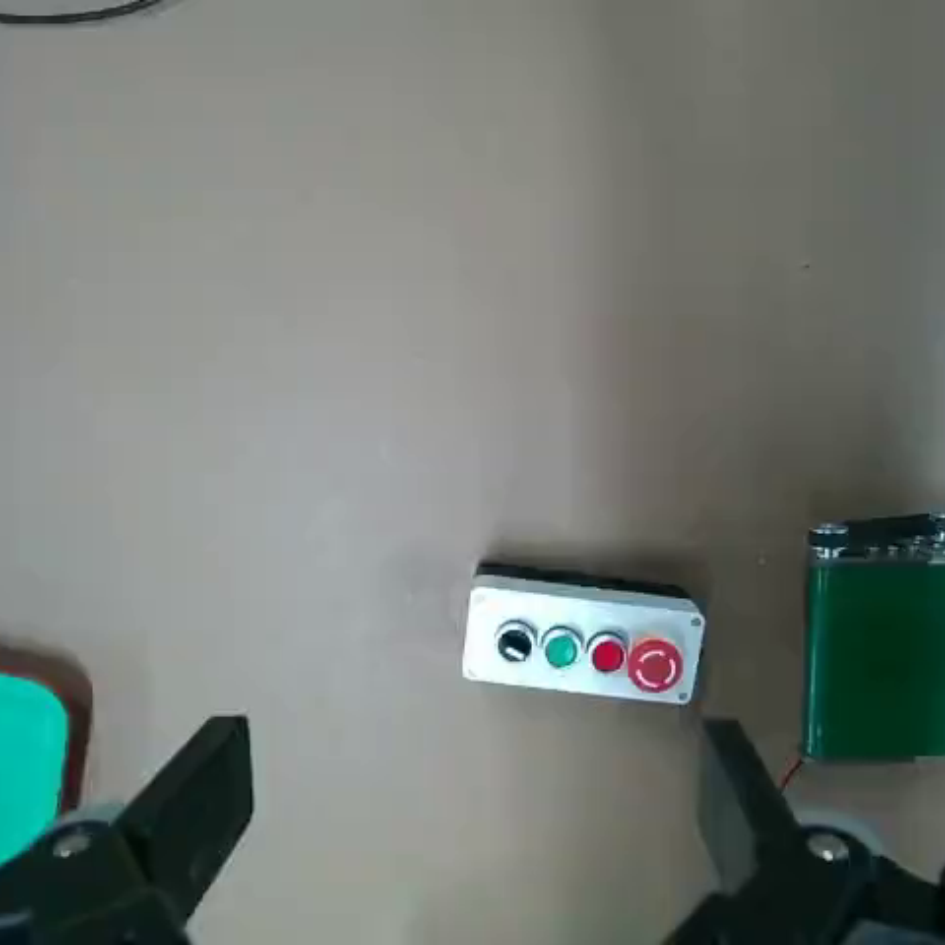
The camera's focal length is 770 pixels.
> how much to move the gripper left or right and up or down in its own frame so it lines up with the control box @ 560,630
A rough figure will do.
right: 3 cm; down: 10 cm
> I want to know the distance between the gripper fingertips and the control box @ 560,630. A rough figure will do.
about 39 cm
